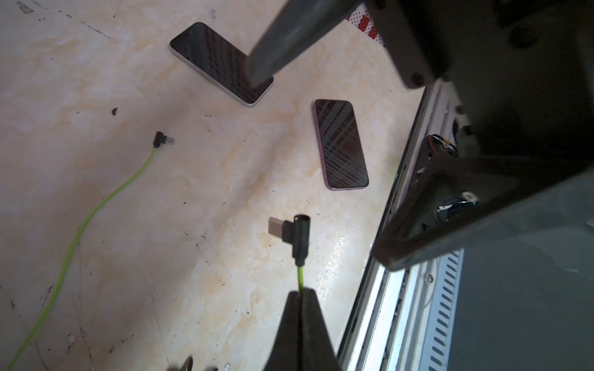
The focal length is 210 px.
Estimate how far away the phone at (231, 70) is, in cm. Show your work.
Physical size: about 15.1 cm
Edge pixels: (181, 33), (263, 94)
Apparent size = sqrt((263 - 181)^2 + (94 - 33)^2) = 102 px
Depth = focal length * physical size / apparent size = 210 * 15.1 / 102 = 31.1 cm
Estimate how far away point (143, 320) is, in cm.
20.6
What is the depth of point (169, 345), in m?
0.20
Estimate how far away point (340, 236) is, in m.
0.29
